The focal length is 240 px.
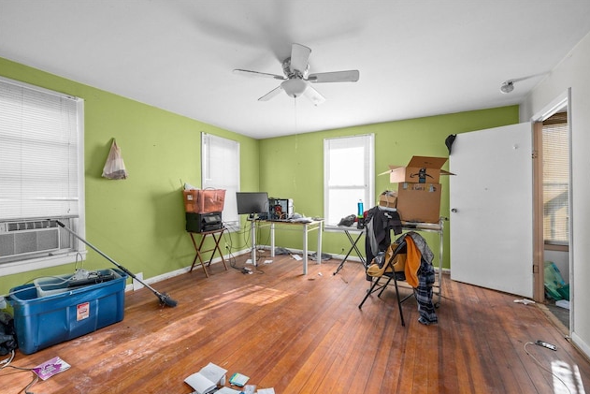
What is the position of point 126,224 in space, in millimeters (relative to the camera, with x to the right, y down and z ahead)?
(-2238, 360, 3192)

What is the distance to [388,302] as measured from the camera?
2.83 meters

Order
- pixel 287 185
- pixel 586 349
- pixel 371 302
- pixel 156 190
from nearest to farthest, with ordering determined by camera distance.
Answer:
pixel 586 349
pixel 371 302
pixel 156 190
pixel 287 185

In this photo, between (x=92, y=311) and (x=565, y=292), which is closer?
(x=92, y=311)

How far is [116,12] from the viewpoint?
1705mm

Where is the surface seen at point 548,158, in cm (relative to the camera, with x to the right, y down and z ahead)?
(337, -51, 317)

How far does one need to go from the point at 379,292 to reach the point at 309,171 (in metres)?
2.70

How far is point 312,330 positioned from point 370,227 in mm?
1303

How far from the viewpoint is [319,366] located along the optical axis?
1795mm

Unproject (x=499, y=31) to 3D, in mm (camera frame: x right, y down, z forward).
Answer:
(1610, -1302, 1880)

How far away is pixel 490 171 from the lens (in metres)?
3.15

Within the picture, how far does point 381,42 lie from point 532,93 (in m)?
2.41

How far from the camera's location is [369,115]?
3905 millimetres

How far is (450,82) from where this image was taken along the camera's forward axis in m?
2.76

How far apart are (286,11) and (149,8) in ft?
3.14

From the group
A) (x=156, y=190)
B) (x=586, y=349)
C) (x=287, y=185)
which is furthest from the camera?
(x=287, y=185)

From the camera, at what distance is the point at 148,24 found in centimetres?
183

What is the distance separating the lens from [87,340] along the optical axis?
2.14 metres

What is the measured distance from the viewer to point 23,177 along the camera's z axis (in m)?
2.39

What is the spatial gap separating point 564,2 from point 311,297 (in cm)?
330

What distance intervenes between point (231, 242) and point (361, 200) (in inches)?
106

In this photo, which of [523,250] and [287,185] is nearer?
[523,250]

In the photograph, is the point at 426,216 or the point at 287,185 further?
the point at 287,185
